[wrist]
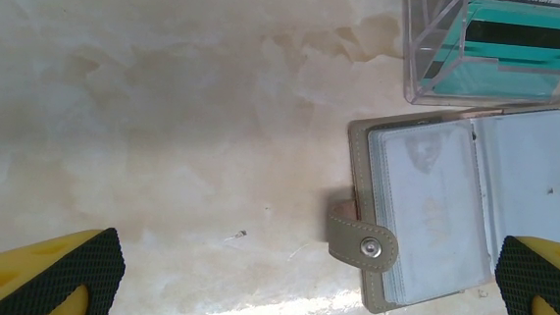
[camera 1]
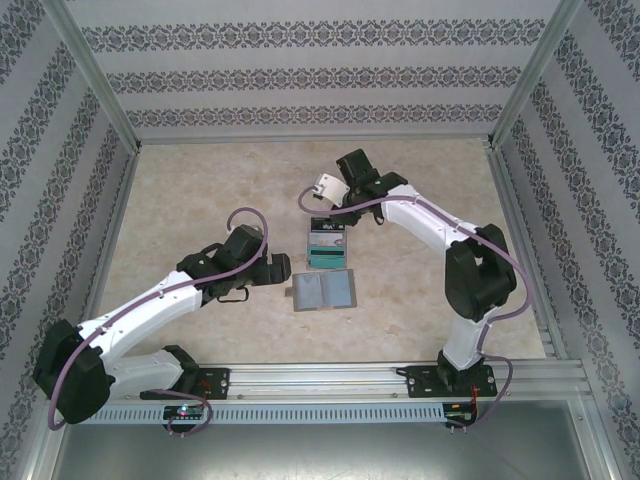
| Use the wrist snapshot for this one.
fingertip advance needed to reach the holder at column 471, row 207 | 10.7 cm |
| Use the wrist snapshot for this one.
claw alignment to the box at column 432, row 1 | Right: 6.6 cm, then up: 3.4 cm |
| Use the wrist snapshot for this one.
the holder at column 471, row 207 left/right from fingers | Right: 9.3 cm |
